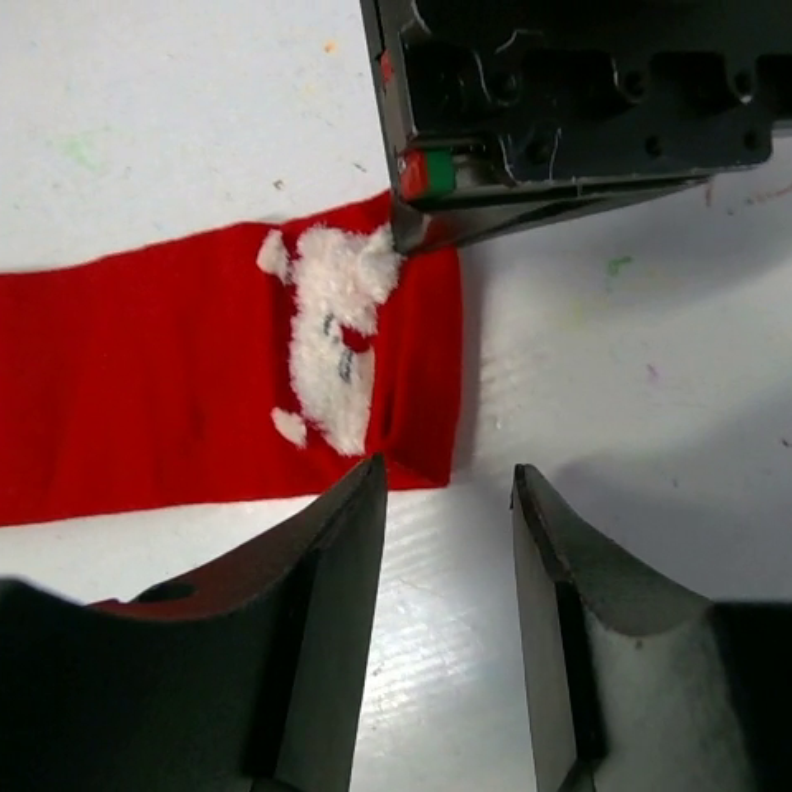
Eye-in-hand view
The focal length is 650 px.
<question>Need depth of the red sock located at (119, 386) from the camera. No need to be exact.</question>
<answer>189 millimetres</answer>
<question>What left-right shift would put the TCP in line with the red sock? No need to be exact.</question>
<answer>Left by 99 millimetres</answer>
